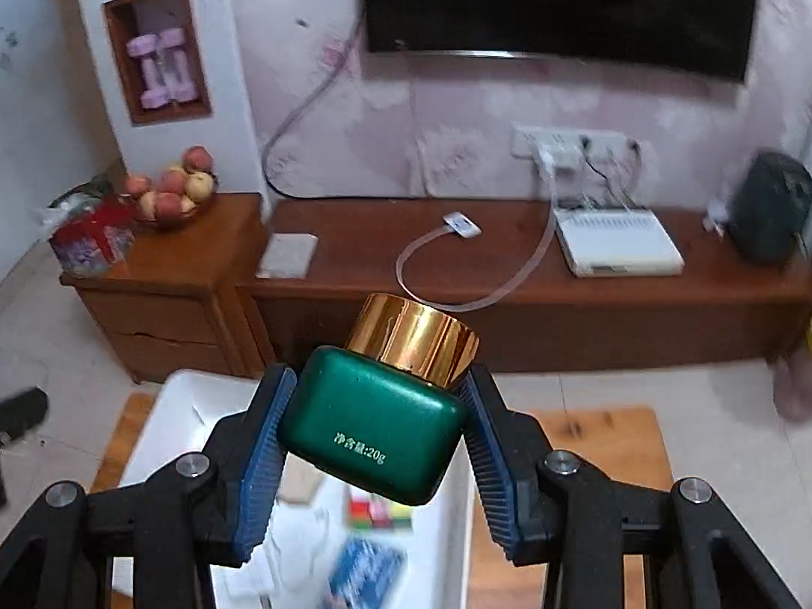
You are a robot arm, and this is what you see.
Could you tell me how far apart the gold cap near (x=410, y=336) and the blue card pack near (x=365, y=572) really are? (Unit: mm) 323 millimetres
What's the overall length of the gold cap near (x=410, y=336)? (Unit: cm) 3.1 centimetres
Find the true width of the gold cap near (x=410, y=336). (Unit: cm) 1.7 centimetres
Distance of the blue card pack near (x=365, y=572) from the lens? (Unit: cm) 32.0 centimetres
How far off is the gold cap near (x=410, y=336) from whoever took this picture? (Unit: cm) 10.9 centimetres
